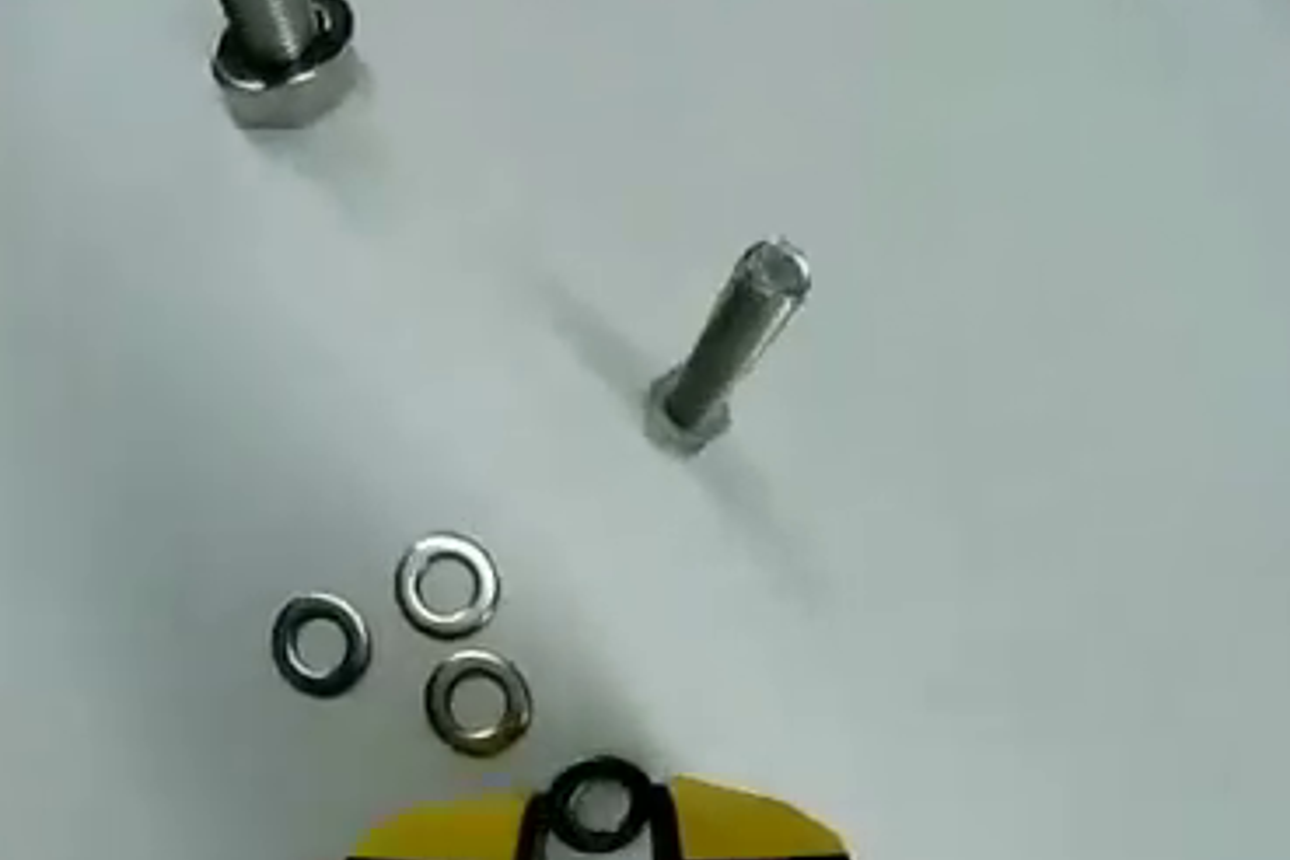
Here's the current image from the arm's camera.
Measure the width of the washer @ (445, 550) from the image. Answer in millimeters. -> I'd estimate 19 millimeters.
